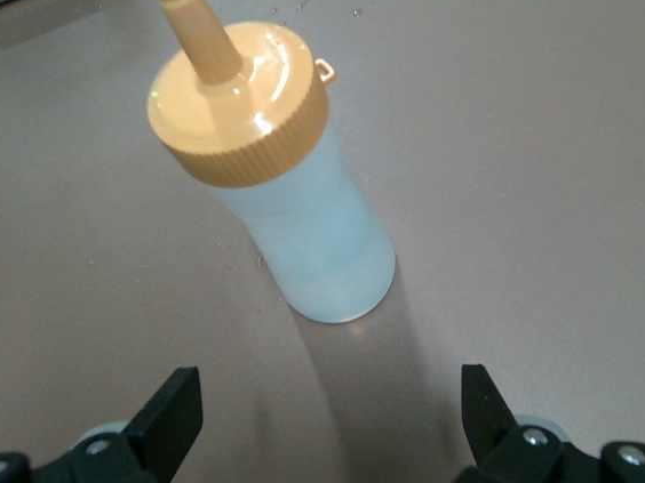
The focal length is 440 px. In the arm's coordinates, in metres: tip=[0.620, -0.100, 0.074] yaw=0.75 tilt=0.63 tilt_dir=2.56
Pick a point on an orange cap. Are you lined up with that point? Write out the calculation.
Orange cap: pixel (238, 103)
Going straight down, the gripper lands at: (365, 392)
Error right in the image ~ -0.010 m
Error up in the image ~ 0.061 m
Image right, in the arm's axes = (cos(yaw), sin(yaw)) = (cos(0.75), sin(0.75)) = (0.732, 0.682)
Image up, in the arm's axes = (-sin(yaw), cos(yaw)) = (-0.682, 0.732)
Move = error right * image right + error up * image up = -0.010 * (0.732, 0.682) + 0.061 * (-0.682, 0.732) = (-0.049, 0.038) m
Goal = tip + move = (0.620, -0.100) + (-0.049, 0.038) = (0.571, -0.062) m
Length of the move = sqrt((-0.049)**2 + 0.038**2) = 0.062 m
Lined up (within 0.02 m)? 0.062 >= 0.02, so no
